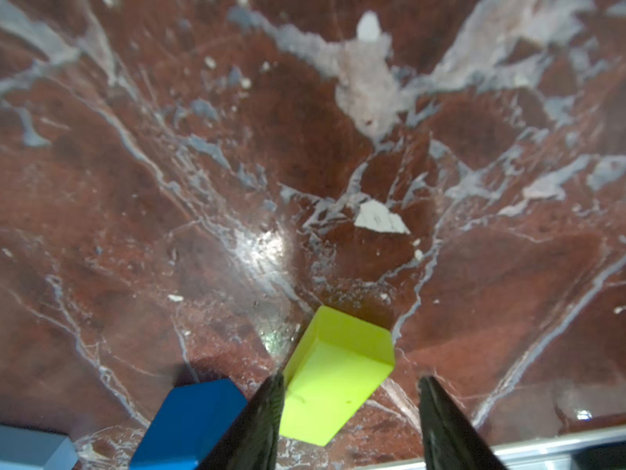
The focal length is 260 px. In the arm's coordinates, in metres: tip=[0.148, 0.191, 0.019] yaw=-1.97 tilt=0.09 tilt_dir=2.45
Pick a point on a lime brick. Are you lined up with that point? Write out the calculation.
Lime brick: pixel (339, 375)
Spot straight below the gripper: (352, 385)
Error right in the picture ≈ -0.005 m
Error up in the picture ≈ 0.007 m
Picture right, in the arm's axes = (cos(yaw), sin(yaw)) = (cos(-1.97), sin(-1.97)) = (-0.389, -0.921)
Picture up, in the arm's axes = (-sin(yaw), cos(yaw)) = (0.921, -0.389)
Move = error right × picture right + error up × picture up = -0.005 × (-0.389, -0.921) + 0.007 × (0.921, -0.389) = (0.008, 0.002) m
Target = tip + move = (0.148, 0.191) + (0.008, 0.002) = (0.156, 0.193) m
Length of the move = √(0.008² + 0.002²) = 0.008 m
Lined up (within 0.02 m)? 0.008 < 0.02, so yes
